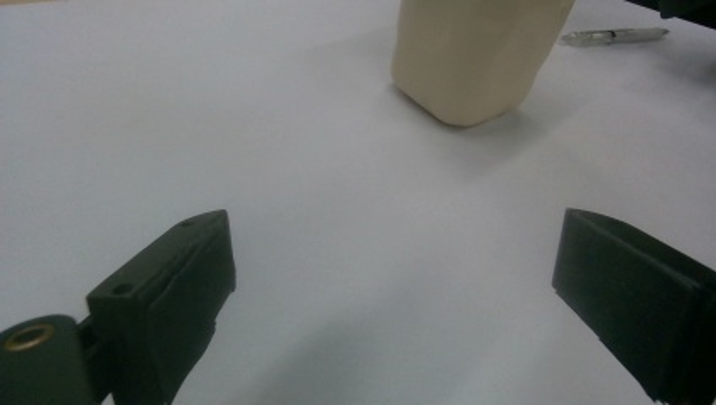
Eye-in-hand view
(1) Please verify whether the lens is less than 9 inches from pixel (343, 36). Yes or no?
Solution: no
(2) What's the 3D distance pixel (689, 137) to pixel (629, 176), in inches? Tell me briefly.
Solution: Best guess: 3.6 inches.
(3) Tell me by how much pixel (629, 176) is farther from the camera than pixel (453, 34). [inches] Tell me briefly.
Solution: Roughly 1.3 inches farther from the camera.
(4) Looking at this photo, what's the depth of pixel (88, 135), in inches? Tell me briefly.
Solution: About 8.2 inches.
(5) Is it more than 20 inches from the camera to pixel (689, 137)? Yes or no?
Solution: no
